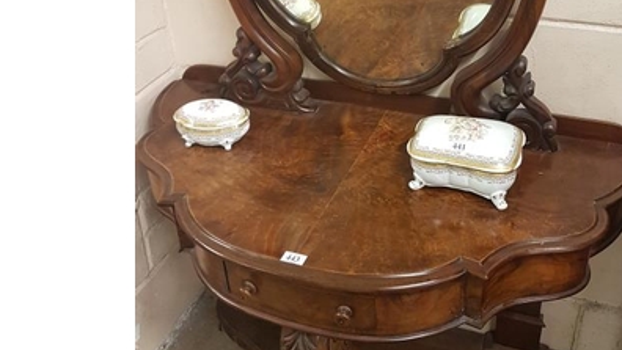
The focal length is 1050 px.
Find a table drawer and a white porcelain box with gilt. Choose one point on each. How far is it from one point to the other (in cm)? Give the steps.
Table drawer: at (346, 306), depth ≈ 208.4 cm
White porcelain box with gilt: at (467, 156), depth ≈ 216.4 cm
Offset in the image plane ≈ 38.5 cm
Depth offset = 216.4 - 208.4 = 8.0 cm
Straight-line distance = sqrt(offset in the image plane^2 + depth offset^2) = sqrt(38.5^2 + 8.0^2) = 39.3 cm
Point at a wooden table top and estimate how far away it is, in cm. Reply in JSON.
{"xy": [369, 196], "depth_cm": 223.4}
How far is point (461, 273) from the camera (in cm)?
205.8
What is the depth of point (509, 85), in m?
2.33
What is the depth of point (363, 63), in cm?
244.8
